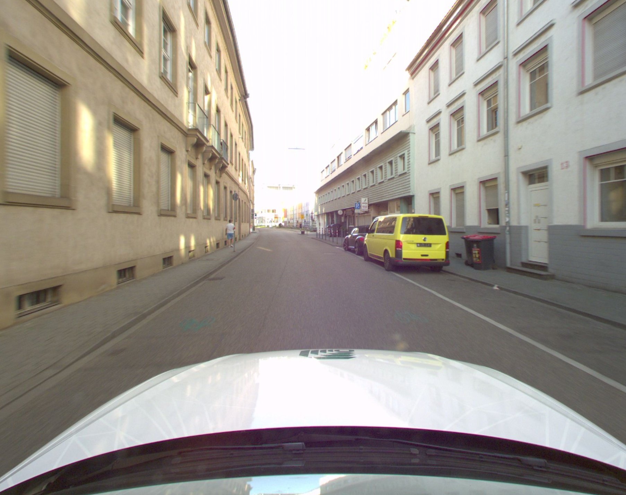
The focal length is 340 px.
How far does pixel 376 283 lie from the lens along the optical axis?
8796 millimetres

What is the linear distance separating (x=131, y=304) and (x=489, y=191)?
11131mm

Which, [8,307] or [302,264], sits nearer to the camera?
[8,307]

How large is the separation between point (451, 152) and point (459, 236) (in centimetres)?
343

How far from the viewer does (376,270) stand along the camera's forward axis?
11241 mm

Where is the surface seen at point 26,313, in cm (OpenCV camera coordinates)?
(-439, 98, 540)

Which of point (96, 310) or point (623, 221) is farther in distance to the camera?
point (623, 221)

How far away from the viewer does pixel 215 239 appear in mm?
18853

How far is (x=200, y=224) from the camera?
15423 mm

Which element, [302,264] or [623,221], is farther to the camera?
[302,264]

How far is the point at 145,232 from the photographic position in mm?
9481

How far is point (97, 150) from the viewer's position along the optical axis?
702 centimetres

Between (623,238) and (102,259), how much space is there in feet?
35.2

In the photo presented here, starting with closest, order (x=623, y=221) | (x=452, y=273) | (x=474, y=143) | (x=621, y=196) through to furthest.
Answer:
(x=623, y=221) → (x=621, y=196) → (x=452, y=273) → (x=474, y=143)

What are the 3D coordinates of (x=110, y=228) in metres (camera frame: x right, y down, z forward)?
(-4.50, -0.45, 7.62)

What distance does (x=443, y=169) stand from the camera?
14.4 metres

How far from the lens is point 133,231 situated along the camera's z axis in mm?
8781

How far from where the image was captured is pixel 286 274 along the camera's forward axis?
1031 centimetres

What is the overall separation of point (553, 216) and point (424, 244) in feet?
11.3

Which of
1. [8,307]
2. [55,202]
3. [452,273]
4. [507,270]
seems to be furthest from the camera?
[452,273]

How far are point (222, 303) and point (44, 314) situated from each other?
2.81 meters

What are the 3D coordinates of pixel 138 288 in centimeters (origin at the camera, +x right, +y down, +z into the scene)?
(-402, 92, 799)

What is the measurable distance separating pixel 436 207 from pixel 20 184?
48.6 feet
